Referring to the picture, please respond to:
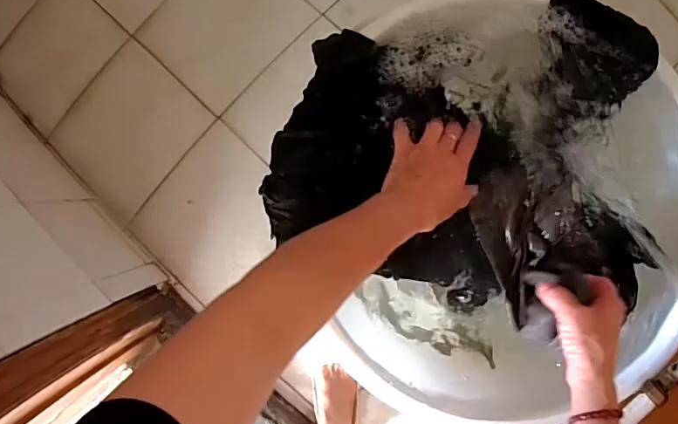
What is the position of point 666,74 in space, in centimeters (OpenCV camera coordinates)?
(36.6, -17.6, 52.6)

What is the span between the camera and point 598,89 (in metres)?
0.541

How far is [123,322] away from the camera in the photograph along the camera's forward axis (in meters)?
0.779

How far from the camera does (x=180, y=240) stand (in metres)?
1.092

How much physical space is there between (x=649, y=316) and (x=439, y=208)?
0.329 m

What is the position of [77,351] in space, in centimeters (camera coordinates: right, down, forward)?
(-34.6, 16.4, 62.6)

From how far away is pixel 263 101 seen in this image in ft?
3.538

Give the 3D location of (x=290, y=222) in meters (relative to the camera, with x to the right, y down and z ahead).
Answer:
(-0.048, 0.010, 0.539)

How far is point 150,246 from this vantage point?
1.106 m

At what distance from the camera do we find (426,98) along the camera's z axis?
21.35 inches

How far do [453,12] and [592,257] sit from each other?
1.010 feet

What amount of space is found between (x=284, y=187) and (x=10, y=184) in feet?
1.993

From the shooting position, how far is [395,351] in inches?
22.92

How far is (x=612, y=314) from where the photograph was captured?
414 mm

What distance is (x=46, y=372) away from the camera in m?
0.537
